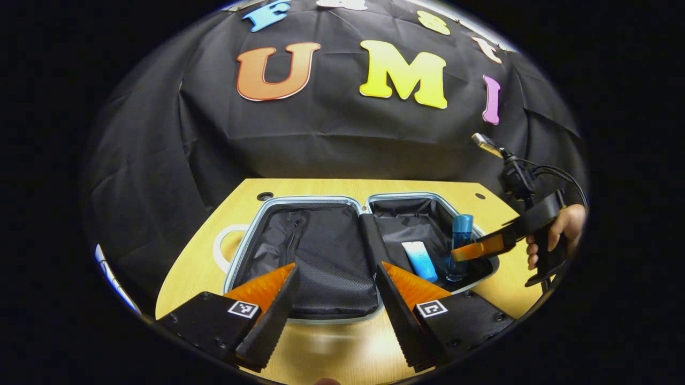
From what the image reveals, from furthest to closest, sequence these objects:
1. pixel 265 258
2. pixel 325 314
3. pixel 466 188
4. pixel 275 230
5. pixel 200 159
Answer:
pixel 466 188 → pixel 200 159 → pixel 275 230 → pixel 265 258 → pixel 325 314

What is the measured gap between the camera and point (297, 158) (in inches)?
21.75

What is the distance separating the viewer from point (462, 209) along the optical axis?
1.538ft

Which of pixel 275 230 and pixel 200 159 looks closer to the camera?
pixel 275 230

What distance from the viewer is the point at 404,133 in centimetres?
53.1

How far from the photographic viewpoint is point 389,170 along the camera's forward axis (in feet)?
2.00

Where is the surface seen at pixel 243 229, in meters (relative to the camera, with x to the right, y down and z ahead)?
(-0.197, 0.079, 0.294)

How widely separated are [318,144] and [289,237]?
1.222 ft

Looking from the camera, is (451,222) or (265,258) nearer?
(265,258)

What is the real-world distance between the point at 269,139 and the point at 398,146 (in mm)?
445

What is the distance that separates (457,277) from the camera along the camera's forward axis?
20.9cm

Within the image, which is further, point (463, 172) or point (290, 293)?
point (463, 172)

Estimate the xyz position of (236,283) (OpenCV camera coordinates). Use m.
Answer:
(-0.145, 0.140, 0.170)

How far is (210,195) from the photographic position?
0.56 metres

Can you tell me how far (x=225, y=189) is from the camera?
22.52 inches

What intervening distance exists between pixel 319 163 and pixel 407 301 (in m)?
0.54

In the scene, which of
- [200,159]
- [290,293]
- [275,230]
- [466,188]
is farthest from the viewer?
[466,188]

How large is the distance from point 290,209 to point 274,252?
0.13m

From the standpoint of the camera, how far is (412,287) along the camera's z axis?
9.1 centimetres

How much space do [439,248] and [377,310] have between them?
8.42 inches

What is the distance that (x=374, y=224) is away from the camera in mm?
288

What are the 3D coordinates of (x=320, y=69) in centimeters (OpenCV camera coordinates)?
(-6.9, -45.9, 40.3)

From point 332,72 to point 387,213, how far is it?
1.706 ft
